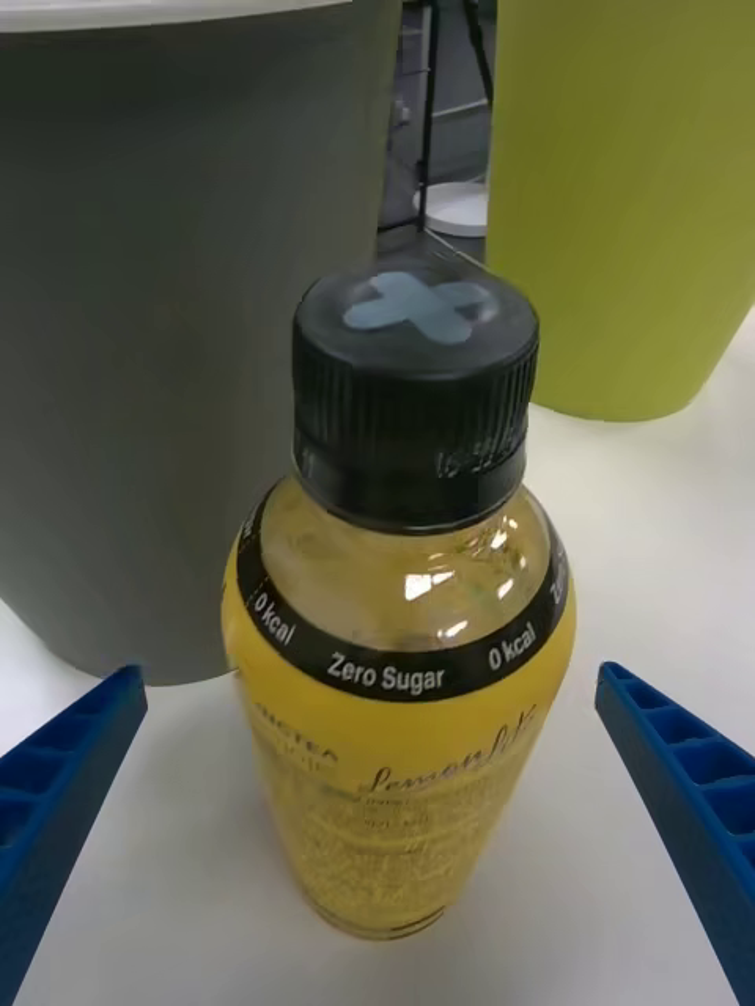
(1) A caption banner slides in from one edge of the photo. From which edge, top or bottom, must it come to cover the black cap at (x=420, y=396) before the bottle at (x=394, y=637)?
Solution: top
(2) Which side should I shove the gray bin at (x=158, y=239) from, left or right, so it slides out of the frame across the closer side edge?
Solution: right
(3) If the robot shifts sideways to the camera's left, does it go toward or away from the gray bin at (x=158, y=239)?
Solution: toward
